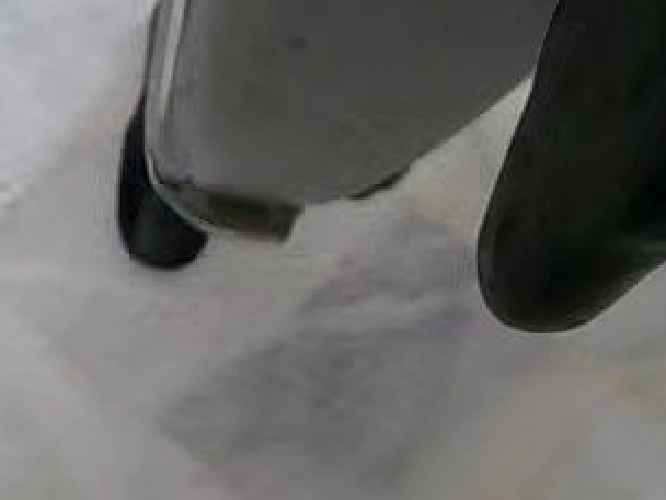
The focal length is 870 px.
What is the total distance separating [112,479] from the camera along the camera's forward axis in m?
0.584

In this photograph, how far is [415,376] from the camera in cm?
63.3

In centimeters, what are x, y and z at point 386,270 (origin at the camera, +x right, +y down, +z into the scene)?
(3.7, 1.7, 63.7)

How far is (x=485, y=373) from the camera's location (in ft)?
2.112

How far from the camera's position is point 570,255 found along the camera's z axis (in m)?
0.090

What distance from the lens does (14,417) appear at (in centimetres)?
57.4

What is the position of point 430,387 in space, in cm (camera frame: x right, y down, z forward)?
(6.9, 9.9, 63.5)

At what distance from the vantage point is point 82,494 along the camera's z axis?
57.9 cm

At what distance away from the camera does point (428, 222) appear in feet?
2.120

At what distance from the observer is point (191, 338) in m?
0.604

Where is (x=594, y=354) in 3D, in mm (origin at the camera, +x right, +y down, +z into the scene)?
(188, 78, 662)

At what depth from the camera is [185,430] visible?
23.50 inches
